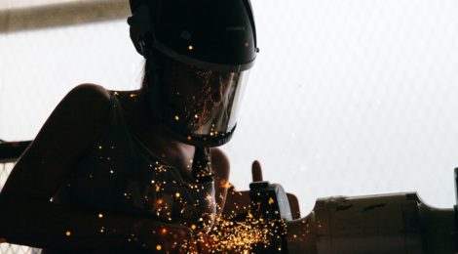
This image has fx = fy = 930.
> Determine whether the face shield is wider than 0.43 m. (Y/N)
N
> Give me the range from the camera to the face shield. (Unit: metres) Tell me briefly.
From the viewpoint of this photo, the face shield is 2.3 m away.
